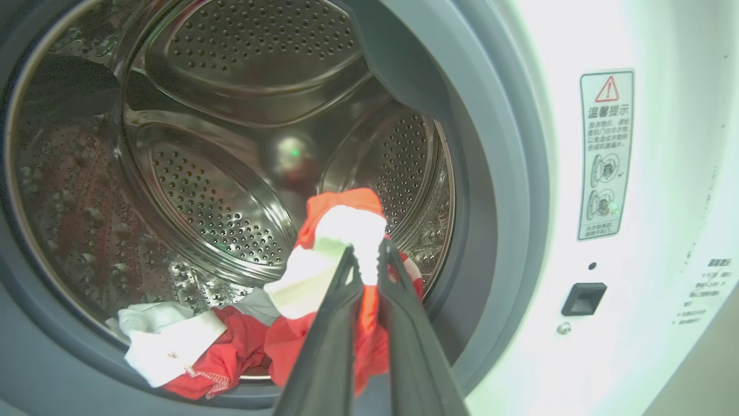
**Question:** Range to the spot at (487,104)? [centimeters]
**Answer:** 11

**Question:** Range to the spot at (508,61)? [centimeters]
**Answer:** 10

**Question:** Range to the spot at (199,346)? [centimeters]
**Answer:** 22

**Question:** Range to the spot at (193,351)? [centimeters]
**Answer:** 21

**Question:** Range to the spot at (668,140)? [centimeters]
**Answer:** 12

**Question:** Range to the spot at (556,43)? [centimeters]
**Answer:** 10

